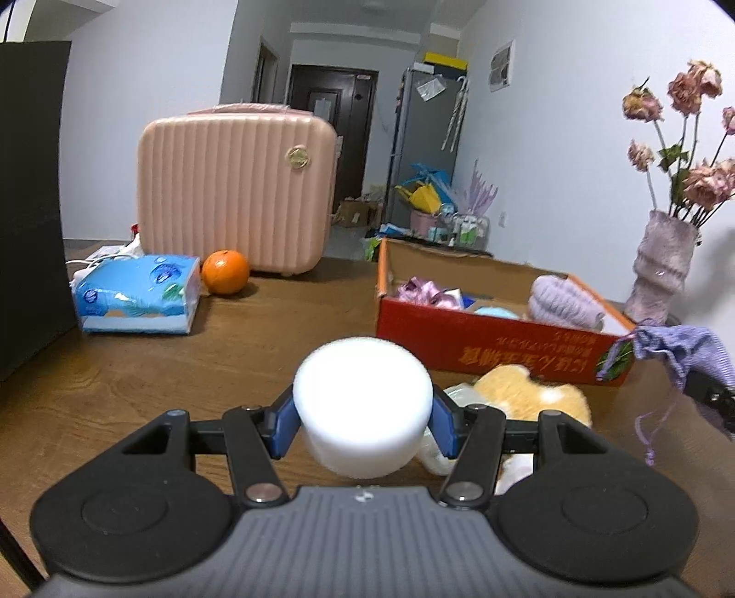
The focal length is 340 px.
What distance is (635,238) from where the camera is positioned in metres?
0.825

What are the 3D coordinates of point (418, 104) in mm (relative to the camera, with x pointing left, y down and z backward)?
(-459, -1777, -2611)

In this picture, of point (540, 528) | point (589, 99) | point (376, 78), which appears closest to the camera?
point (540, 528)

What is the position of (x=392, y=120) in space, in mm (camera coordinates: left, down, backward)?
(-374, -2579, -4227)

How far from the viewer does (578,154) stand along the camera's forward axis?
1118 millimetres

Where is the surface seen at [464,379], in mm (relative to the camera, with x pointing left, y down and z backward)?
(-99, 72, -333)

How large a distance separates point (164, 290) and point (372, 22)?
454.2 cm

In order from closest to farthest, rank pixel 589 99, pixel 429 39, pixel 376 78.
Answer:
pixel 589 99, pixel 429 39, pixel 376 78

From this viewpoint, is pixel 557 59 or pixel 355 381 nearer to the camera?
pixel 355 381

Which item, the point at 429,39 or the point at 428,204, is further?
the point at 429,39

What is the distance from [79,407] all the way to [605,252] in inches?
53.68

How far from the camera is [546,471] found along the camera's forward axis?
6.1 cm

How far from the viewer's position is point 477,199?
2.277 m

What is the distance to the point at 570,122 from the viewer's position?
1.145 m

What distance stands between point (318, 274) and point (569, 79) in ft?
4.927

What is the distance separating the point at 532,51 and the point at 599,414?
2035mm

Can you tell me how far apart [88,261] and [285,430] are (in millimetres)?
617

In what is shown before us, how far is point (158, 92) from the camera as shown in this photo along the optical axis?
2.013 metres

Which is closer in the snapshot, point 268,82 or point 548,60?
point 548,60

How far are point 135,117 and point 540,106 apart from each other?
2.979m

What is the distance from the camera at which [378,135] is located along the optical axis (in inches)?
170.22

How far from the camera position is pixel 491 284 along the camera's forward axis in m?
0.534

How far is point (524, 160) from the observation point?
1.591 m
